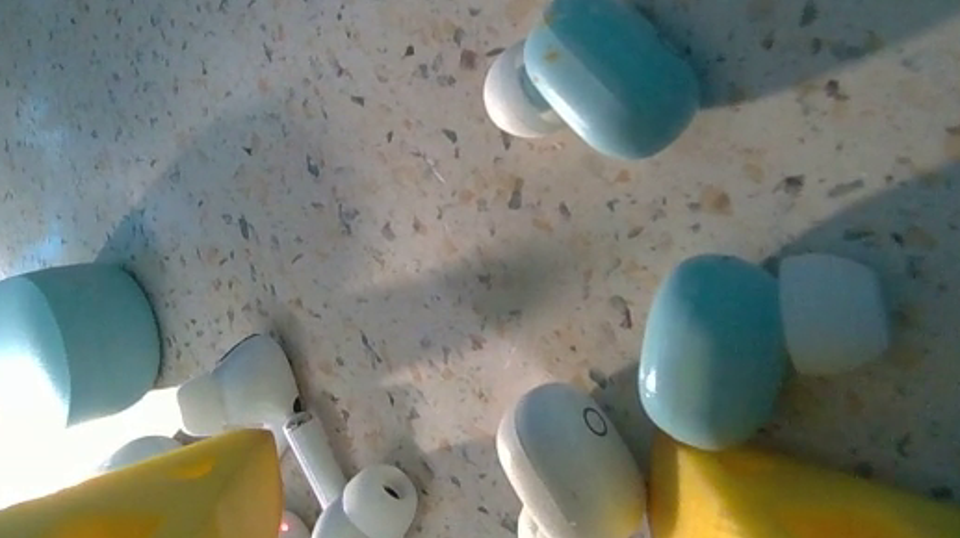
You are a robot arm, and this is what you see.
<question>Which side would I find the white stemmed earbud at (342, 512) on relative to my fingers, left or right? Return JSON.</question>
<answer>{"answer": "left"}</answer>
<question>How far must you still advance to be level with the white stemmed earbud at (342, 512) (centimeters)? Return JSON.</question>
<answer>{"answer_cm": 1.8}</answer>
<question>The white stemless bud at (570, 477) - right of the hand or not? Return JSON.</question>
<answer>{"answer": true}</answer>
